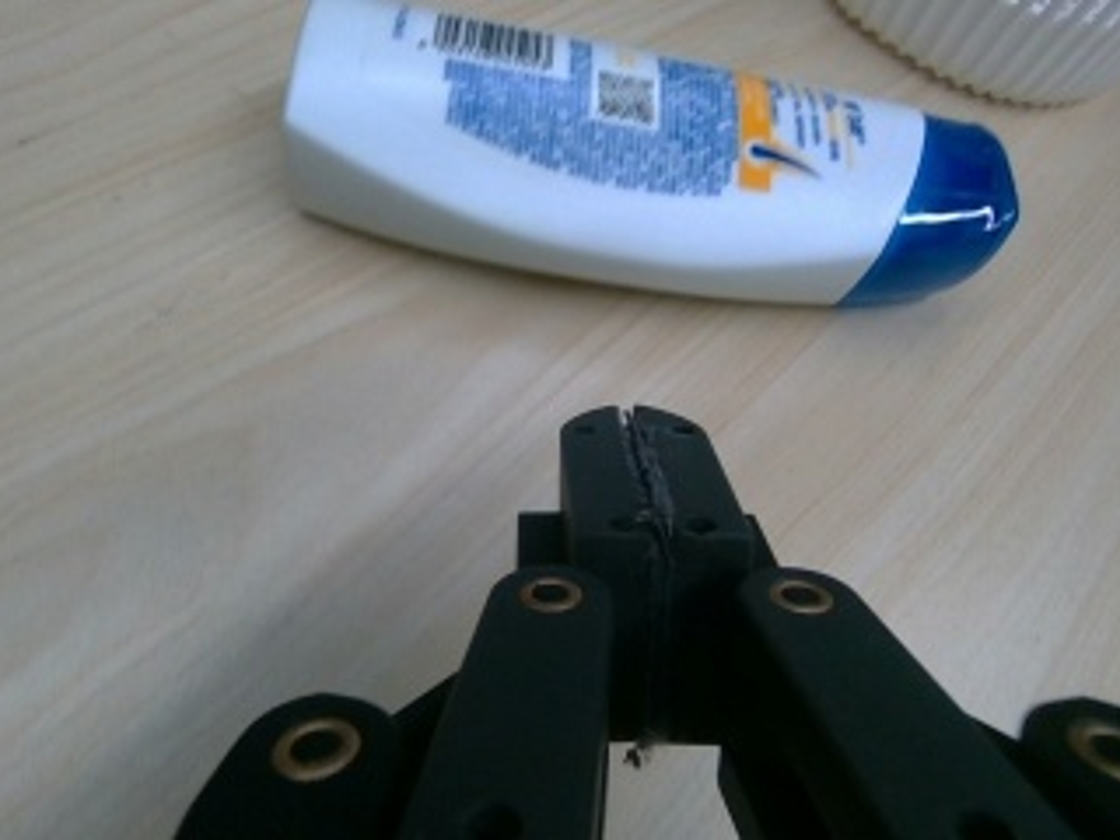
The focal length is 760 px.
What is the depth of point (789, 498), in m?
0.166
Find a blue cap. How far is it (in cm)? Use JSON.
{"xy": [960, 215], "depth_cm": 16.8}
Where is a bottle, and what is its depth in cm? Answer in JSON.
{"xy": [505, 145], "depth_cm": 15.0}
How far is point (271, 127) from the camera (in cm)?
18.7
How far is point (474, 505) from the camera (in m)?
0.151
